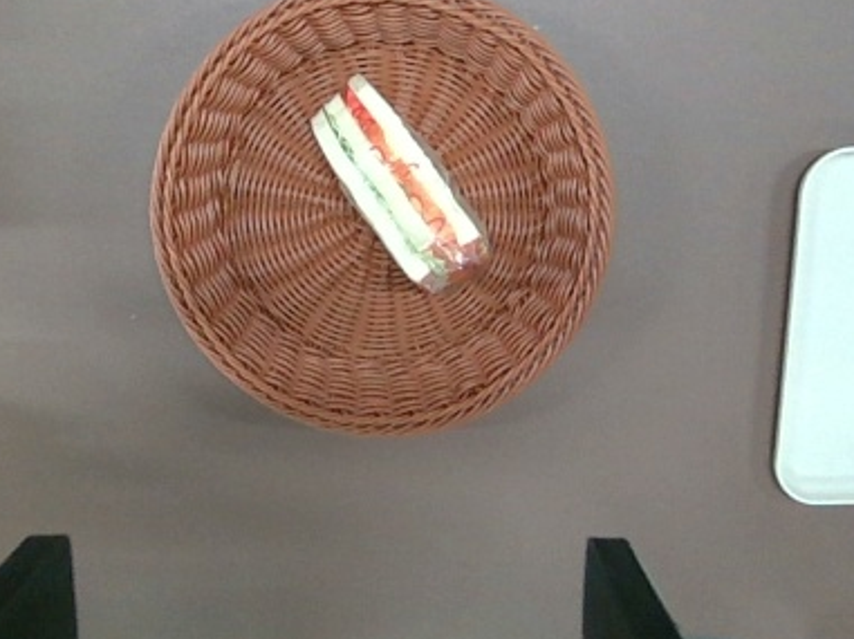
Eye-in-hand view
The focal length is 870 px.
Prompt: To place the round reddish-brown basket at (249,285) at the sandwich at (395,182), which direction across the image would it travel, left or right?
Response: right

Prompt: The round reddish-brown basket at (249,285) stays where it is. Does the sandwich at (395,182) need to move up or down in the image to get there?
Response: down

Prompt: fingertips short of the sandwich at (395,182) after moving the gripper 750 millimeters forward? Answer yes or no.
Response: no

